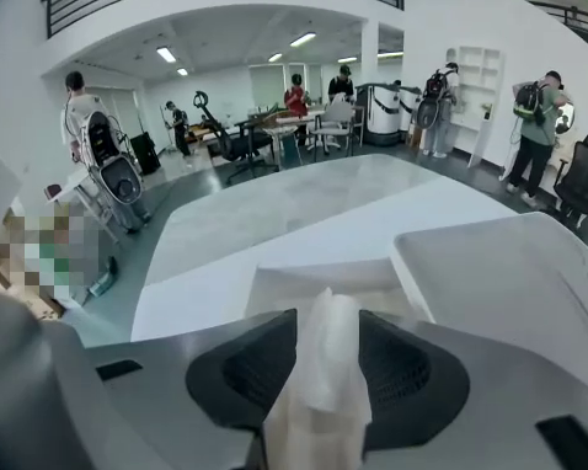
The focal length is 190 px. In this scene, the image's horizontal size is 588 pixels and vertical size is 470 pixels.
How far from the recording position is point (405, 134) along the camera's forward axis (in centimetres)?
253.8

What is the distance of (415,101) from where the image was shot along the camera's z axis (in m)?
2.20

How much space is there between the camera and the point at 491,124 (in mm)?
1589

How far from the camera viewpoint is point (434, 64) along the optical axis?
5.999 ft

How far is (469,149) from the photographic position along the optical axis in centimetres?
201.0

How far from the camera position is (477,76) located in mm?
1344

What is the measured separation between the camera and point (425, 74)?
2.10 metres
